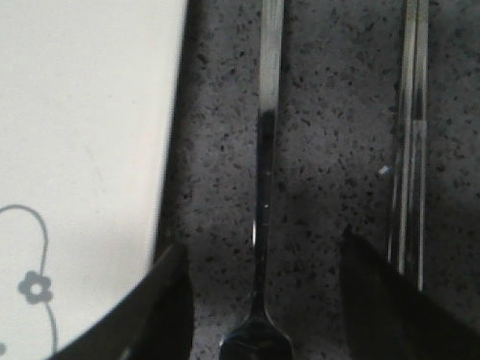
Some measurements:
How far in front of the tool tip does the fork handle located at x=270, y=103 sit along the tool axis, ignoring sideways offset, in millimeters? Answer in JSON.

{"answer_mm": 66}

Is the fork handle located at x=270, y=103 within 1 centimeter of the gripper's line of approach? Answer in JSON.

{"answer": false}

